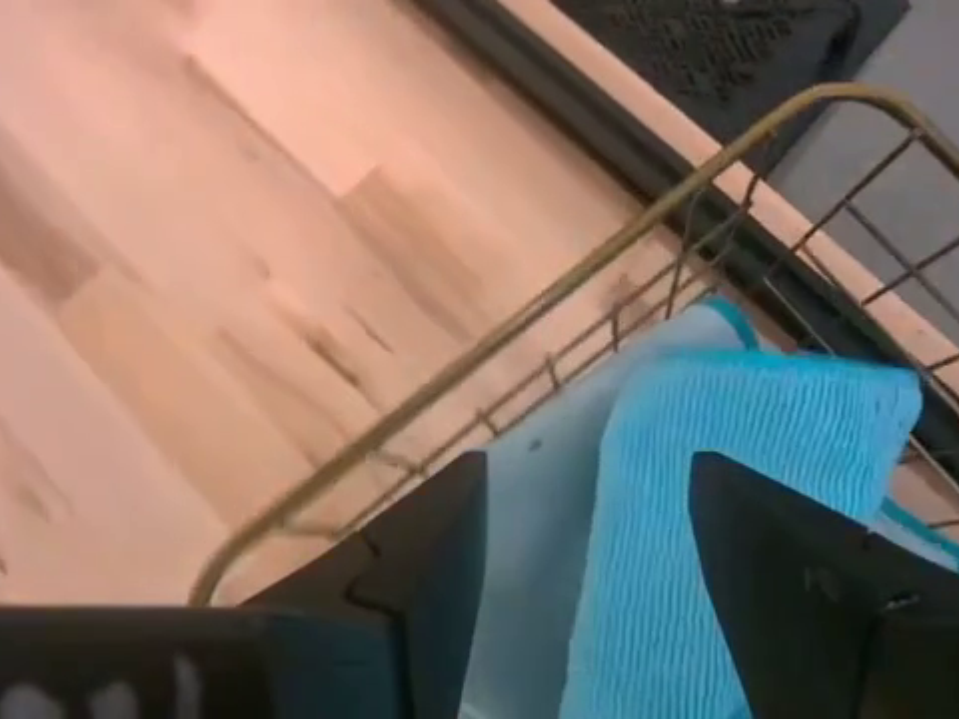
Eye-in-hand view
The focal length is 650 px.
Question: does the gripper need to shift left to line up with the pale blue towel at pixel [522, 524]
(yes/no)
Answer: Yes

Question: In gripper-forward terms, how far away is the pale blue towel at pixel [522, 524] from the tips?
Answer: 6.6 cm forward.

